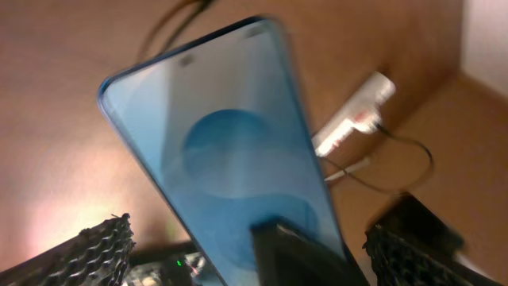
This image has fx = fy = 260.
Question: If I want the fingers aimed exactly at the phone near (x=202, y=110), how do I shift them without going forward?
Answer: Jog 2.0 cm to the left and 3.9 cm up.

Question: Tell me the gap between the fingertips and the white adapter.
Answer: Distance is 45.0 cm.

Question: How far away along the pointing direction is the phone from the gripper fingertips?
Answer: Around 2.8 cm forward.

